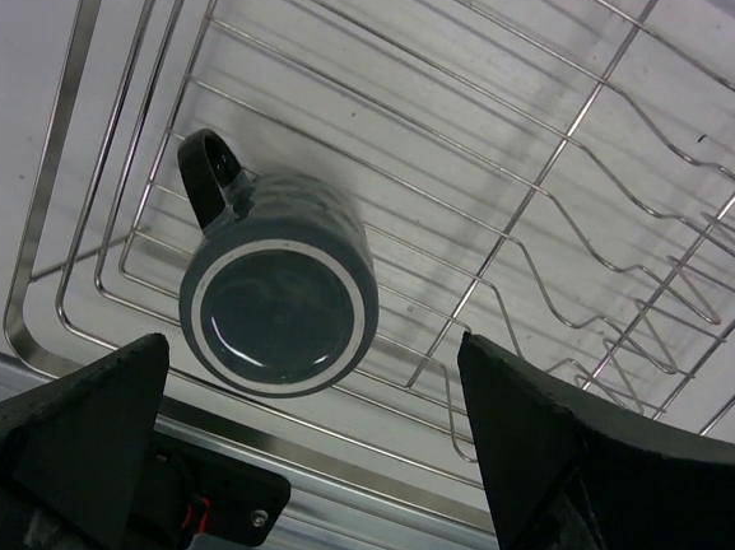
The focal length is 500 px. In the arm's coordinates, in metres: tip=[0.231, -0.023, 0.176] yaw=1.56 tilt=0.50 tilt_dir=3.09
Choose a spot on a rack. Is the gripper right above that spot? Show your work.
Rack: at (544, 209)
Going straight down, the gripper lands at: (309, 304)
Offset right in the image ≈ 0.144 m
Offset up in the image ≈ 0.019 m
Image right, in the arm's axes = (cos(yaw), sin(yaw)) = (cos(1.56), sin(1.56)) = (0.011, 1.000)
Image up, in the arm's axes = (-sin(yaw), cos(yaw)) = (-1.000, 0.011)
Move = offset right · image right + offset up · image up = 0.144 · (0.011, 1.000) + 0.019 · (-1.000, 0.011) = (-0.017, 0.144) m
New position = tip + move = (0.231, -0.023) + (-0.017, 0.144) = (0.214, 0.121) m
Length of the move = √((-0.017)² + 0.144²) = 0.145 m
Lined up (within 0.02 m)? 0.145 ≥ 0.02, so no
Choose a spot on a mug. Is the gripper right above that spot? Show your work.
Mug: at (280, 292)
Going straight down, the gripper lands at: (309, 304)
Offset right in the image ≈ -0.011 m
Offset up in the image ≈ 0.006 m
Image right, in the arm's axes = (cos(yaw), sin(yaw)) = (cos(1.56), sin(1.56)) = (0.011, 1.000)
Image up, in the arm's axes = (-sin(yaw), cos(yaw)) = (-1.000, 0.011)
Move = offset right · image right + offset up · image up = -0.011 · (0.011, 1.000) + 0.006 · (-1.000, 0.011) = (-0.006, -0.011) m
New position = tip + move = (0.231, -0.023) + (-0.006, -0.011) = (0.225, -0.034) m
Length of the move = √((-0.006)² + (-0.011)²) = 0.013 m
Lined up (within 0.02 m)? 0.013 < 0.02, so yes
